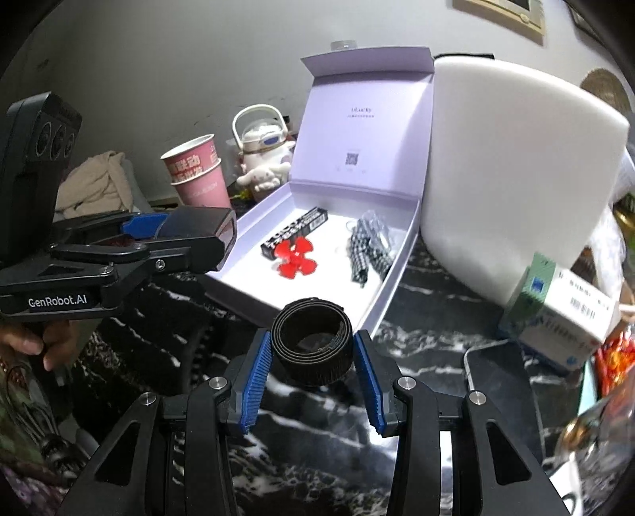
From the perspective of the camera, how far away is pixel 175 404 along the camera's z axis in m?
0.067

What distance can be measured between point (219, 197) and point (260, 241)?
0.315 ft

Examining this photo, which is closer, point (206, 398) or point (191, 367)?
point (206, 398)

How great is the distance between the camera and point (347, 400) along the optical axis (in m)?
0.194

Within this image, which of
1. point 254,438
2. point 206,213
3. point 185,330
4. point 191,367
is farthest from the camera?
point 185,330

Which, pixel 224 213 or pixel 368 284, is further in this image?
pixel 368 284

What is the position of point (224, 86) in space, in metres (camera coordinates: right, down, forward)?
(-0.260, -0.542, 0.535)

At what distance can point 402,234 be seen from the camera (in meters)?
0.336

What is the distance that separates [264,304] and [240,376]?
0.444 ft

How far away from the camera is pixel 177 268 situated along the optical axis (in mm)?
111

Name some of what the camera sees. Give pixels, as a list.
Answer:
- coiled strap (313,341)

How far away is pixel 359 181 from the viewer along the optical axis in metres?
0.336

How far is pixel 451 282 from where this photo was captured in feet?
0.867

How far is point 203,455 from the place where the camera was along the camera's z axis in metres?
0.045

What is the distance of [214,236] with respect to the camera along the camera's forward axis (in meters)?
0.125

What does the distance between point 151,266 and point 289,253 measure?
209mm

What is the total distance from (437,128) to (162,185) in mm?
1112

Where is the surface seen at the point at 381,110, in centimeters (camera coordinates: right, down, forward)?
(10.6, -24.5, 30.5)
